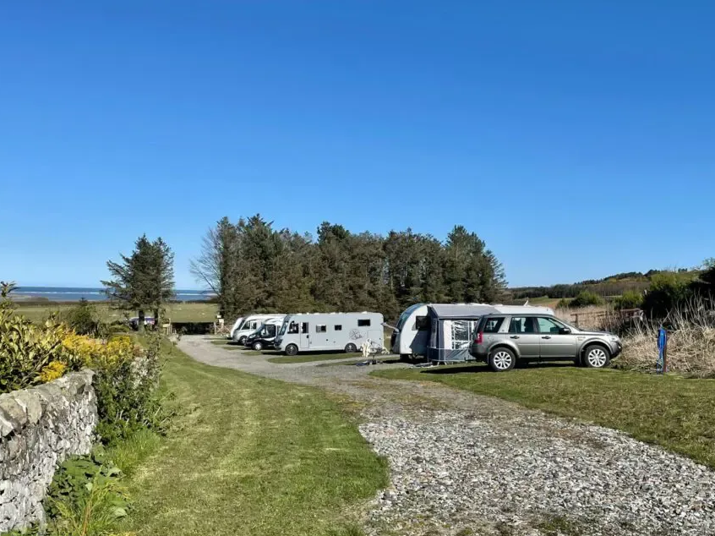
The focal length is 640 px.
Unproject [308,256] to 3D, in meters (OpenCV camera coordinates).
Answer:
(-5.05, -1.15, 65.58)

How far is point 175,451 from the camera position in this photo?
26.3 ft

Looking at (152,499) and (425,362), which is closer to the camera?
(152,499)

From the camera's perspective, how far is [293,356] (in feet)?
105

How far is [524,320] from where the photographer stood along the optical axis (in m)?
18.8

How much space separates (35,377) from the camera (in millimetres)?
6305

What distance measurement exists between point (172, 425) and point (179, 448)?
157cm

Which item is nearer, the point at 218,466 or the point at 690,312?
the point at 218,466

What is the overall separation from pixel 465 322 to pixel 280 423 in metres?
13.3

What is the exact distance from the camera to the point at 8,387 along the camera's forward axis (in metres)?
6.00

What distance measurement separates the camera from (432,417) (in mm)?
11072

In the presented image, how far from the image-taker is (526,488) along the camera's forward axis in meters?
6.49

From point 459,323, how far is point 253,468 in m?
16.1

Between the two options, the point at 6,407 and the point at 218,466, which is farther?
the point at 218,466

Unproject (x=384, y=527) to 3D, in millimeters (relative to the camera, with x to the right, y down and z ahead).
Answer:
(221, 2156, 5311)

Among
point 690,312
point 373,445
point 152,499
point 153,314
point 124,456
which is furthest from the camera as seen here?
point 153,314

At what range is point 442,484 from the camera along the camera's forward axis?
6.72 meters

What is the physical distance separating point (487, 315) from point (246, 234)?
148 ft

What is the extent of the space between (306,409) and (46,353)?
6.02 m

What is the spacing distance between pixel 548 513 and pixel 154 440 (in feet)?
16.4

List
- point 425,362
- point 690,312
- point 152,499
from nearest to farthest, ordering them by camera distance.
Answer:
1. point 152,499
2. point 690,312
3. point 425,362

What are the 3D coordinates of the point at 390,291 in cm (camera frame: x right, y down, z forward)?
(346, 242, 6642)

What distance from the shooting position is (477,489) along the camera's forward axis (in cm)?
650
